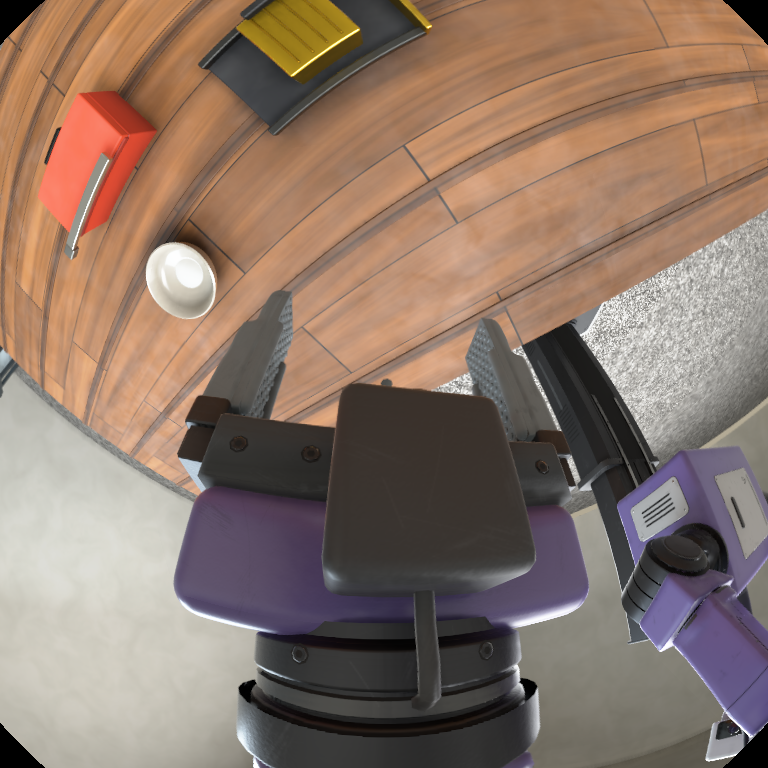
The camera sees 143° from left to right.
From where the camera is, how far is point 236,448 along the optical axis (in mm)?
65

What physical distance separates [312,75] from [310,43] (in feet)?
0.119

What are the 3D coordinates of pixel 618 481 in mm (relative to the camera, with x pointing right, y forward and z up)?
(478, 480, -199)

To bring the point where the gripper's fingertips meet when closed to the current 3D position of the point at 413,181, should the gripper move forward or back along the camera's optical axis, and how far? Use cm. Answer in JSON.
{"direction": "forward", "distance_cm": 7.7}

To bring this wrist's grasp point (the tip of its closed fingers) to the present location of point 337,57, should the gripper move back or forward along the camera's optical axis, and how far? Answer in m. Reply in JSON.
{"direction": "back", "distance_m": 0.020}

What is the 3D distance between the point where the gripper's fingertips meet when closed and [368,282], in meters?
0.169

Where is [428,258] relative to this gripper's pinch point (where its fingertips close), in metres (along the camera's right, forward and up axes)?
(0.043, 0.131, 0.094)

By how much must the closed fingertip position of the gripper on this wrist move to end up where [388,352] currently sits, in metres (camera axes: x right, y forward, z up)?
(0.005, 0.216, 0.008)

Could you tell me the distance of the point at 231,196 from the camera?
0.761ft

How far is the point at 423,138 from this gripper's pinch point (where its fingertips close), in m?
0.188

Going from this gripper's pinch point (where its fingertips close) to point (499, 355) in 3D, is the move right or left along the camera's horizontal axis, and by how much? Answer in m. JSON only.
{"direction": "right", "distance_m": 0.050}

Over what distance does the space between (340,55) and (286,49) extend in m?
0.046

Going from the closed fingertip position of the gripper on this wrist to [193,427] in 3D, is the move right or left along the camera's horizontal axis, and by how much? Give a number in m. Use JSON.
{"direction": "left", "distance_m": 0.056}

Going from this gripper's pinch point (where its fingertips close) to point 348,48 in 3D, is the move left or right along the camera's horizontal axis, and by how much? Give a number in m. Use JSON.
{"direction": "left", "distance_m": 0.027}

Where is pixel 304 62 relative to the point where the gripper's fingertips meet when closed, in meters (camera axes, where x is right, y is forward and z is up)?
(-0.054, -0.034, 0.187)

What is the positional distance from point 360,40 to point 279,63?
2.46 inches

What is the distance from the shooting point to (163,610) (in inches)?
71.61

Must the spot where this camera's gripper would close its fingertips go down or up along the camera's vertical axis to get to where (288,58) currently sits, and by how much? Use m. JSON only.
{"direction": "up", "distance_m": 0.191}

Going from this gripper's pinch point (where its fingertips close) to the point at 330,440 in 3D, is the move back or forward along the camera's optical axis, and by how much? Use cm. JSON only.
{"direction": "back", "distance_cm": 8.3}

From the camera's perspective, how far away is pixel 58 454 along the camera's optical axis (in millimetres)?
1627
